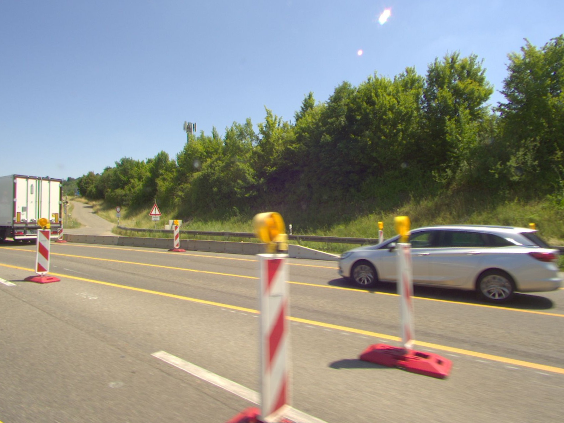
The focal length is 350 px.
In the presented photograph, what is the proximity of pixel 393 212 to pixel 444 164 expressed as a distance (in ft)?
16.0

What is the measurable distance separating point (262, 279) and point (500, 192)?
15881 millimetres

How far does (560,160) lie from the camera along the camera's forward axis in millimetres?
18400

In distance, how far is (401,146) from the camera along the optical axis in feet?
77.9

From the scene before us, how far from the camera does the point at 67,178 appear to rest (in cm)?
2145

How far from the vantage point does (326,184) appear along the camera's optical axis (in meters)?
27.4

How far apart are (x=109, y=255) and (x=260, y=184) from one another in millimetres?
17500

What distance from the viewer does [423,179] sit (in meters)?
23.7

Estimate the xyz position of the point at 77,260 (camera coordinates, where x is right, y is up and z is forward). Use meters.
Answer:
(-7.64, -1.76, 12.69)

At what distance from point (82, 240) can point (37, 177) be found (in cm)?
503

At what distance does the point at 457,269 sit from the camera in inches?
280

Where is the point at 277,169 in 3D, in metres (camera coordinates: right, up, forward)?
(-0.43, 3.69, 31.42)

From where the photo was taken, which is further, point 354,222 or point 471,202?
point 354,222

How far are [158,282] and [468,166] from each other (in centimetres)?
1991

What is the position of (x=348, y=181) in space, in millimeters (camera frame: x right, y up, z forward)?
(4891, 2165, 25734)

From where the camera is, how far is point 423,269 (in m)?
7.47

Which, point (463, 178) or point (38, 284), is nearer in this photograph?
point (38, 284)

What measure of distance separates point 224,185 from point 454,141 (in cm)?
2143

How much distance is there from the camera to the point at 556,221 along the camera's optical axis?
53.5 ft

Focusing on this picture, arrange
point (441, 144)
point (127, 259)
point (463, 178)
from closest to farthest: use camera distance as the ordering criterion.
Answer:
point (127, 259) < point (463, 178) < point (441, 144)

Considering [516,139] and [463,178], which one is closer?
[516,139]

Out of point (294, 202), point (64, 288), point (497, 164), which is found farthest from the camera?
point (294, 202)

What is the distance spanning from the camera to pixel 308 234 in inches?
909
